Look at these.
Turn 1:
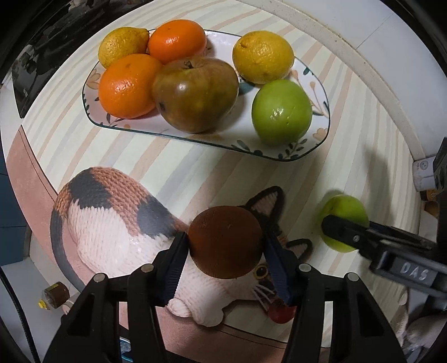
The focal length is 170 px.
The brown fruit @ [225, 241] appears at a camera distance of 98 mm.
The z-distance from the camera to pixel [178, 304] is 138 mm.
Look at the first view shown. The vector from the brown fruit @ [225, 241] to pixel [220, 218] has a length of 15 mm.
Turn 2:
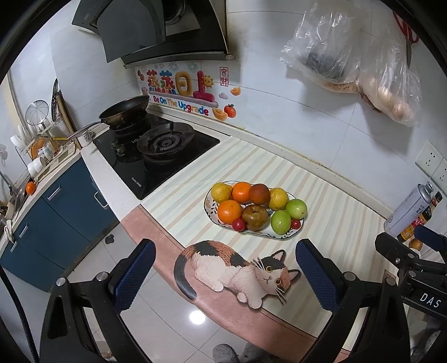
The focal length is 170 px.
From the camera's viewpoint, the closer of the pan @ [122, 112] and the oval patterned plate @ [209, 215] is the oval patterned plate.
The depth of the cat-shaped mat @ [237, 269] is 375 mm.
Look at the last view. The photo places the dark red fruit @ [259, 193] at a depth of 418 mm.
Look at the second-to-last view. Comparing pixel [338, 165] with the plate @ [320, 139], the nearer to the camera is the plate @ [320, 139].
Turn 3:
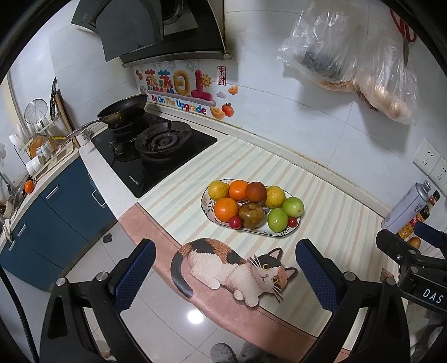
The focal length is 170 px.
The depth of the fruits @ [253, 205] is 416 mm.
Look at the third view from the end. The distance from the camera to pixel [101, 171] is 140 mm.
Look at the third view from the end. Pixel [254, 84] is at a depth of 163 mm.
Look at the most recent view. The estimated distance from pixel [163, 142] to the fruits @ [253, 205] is 481 mm.
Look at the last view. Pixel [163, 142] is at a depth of 674 mm.
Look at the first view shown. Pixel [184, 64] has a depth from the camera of 91 mm.
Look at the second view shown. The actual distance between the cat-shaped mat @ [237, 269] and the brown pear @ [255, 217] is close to 132 mm.
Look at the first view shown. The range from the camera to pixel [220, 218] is 106 mm.
